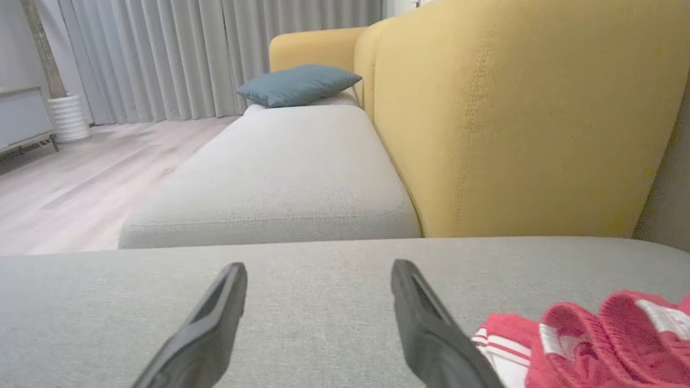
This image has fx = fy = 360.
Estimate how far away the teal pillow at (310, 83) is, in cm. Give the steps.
Real size ~ 52.6 cm
Edges: (247, 98), (354, 73)
Size in the image = sqrt((354 - 247)**2 + (98 - 73)**2) = 110 px
Distance from the camera = focal length * real size / size in the image = 360 * 52.6 / 110 = 172.1 cm
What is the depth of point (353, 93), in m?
1.932
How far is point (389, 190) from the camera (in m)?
0.675
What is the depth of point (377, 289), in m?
0.342
